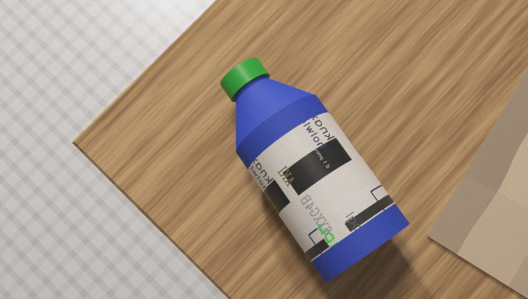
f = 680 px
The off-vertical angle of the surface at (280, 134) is 80 degrees.
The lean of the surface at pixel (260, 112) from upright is 54 degrees.
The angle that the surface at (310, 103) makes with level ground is 45 degrees.
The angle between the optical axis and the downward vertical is 11 degrees.
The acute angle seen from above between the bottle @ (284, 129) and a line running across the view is 56 degrees.
